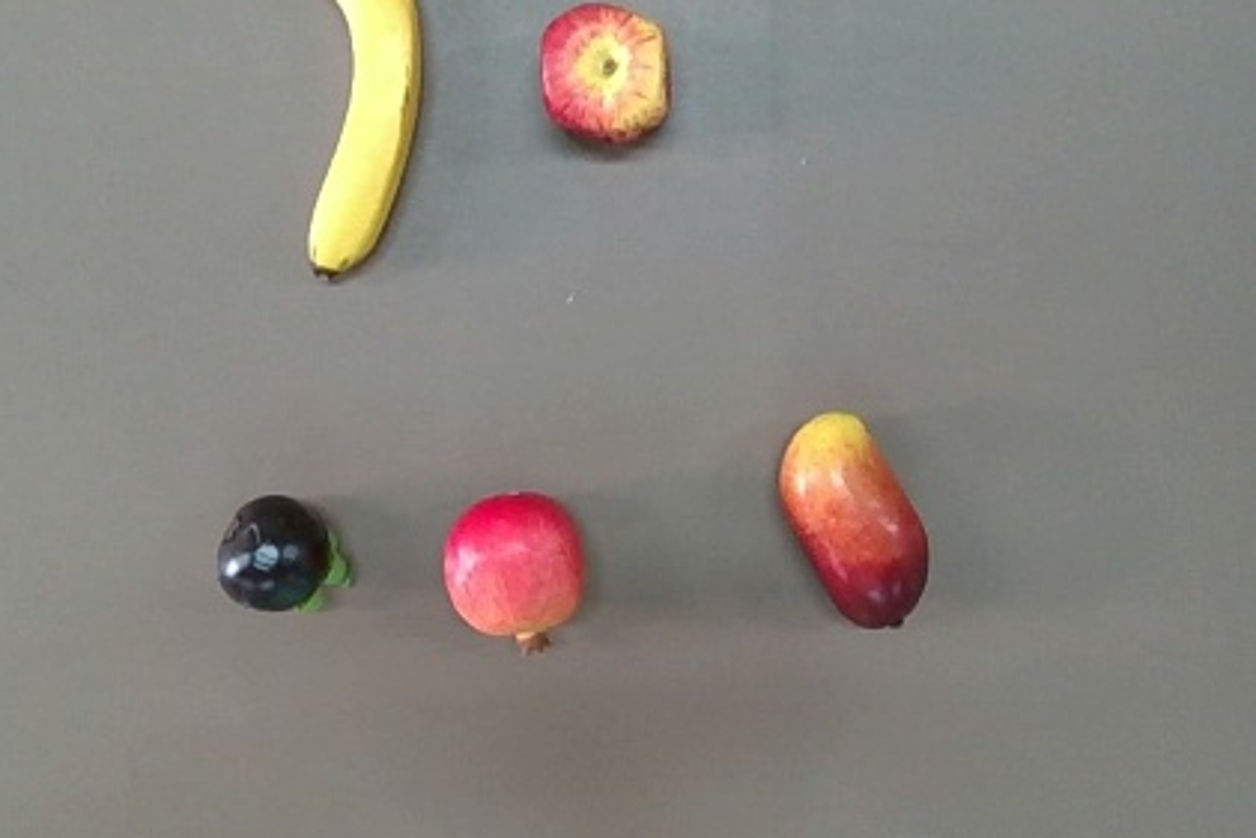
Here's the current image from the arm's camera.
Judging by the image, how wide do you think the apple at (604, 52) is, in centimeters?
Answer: 6.2 centimeters
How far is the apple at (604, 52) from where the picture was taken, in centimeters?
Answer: 56.8 centimeters
